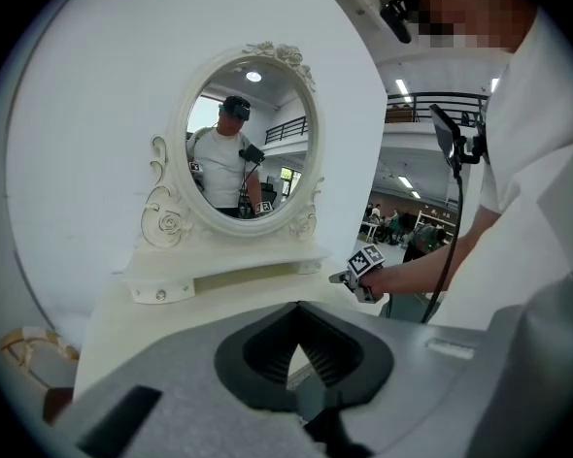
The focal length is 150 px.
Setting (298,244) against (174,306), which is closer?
(174,306)

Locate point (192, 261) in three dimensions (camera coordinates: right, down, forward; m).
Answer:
(-0.277, 0.094, 0.389)

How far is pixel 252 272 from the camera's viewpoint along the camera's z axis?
0.579 meters

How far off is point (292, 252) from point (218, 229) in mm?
311

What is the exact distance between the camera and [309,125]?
536mm

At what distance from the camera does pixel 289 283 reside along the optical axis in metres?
0.562

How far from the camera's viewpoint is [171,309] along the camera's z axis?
0.311 meters

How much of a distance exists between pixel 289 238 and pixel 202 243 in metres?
0.374

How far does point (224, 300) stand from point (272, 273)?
0.241 m

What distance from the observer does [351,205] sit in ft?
3.066

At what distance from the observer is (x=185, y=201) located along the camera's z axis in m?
0.389

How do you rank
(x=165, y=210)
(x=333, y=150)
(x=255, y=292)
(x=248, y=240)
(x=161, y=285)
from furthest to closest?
(x=333, y=150)
(x=248, y=240)
(x=255, y=292)
(x=165, y=210)
(x=161, y=285)

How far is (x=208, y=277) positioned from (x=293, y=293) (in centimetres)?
31.6

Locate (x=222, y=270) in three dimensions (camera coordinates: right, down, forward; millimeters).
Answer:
(-188, 120, 405)

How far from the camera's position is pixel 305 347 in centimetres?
9.1

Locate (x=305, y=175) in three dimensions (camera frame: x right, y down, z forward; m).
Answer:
(0.079, -0.228, 0.598)

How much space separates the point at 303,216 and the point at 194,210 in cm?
44.8

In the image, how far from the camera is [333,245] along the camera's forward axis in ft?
3.142

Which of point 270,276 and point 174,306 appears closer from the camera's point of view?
point 174,306

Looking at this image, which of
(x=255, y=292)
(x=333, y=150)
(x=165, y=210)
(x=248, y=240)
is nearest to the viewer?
(x=165, y=210)

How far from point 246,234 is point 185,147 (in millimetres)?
340

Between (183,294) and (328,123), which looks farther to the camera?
(328,123)

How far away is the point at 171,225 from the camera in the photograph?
386mm
